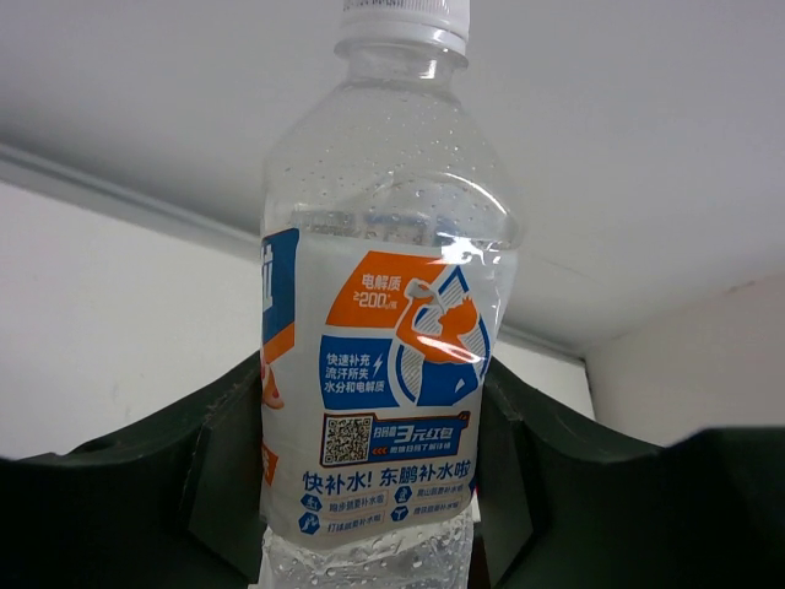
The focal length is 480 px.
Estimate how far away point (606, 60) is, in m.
0.416
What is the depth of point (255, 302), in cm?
55.3
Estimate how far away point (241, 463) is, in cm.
10.0
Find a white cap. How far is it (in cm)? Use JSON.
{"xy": [429, 21], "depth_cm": 10.6}
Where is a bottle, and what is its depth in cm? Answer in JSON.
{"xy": [390, 232], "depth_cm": 9.9}
